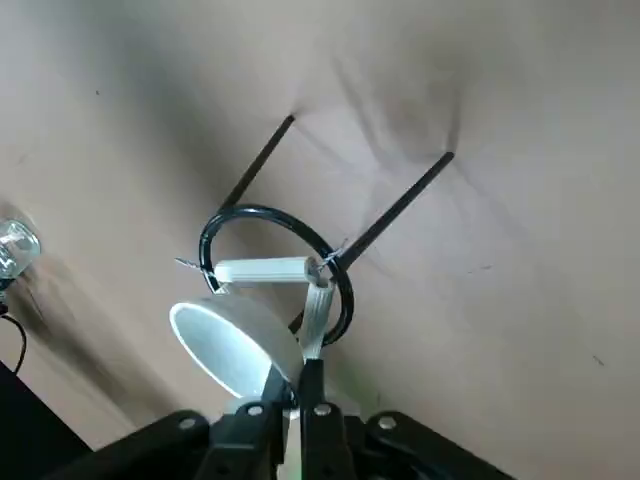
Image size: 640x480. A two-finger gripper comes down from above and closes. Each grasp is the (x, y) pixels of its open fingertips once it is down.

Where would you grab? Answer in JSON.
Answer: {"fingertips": [[379, 201], [397, 258]]}

